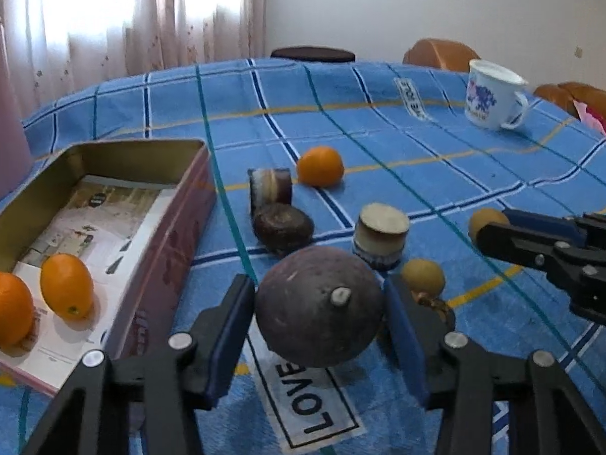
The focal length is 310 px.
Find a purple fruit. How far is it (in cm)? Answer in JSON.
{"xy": [320, 303], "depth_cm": 9.6}
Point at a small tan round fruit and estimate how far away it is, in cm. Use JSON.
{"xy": [483, 216], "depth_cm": 15.6}
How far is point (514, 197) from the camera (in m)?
0.265
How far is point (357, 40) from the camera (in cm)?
227.5
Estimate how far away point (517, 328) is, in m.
0.147
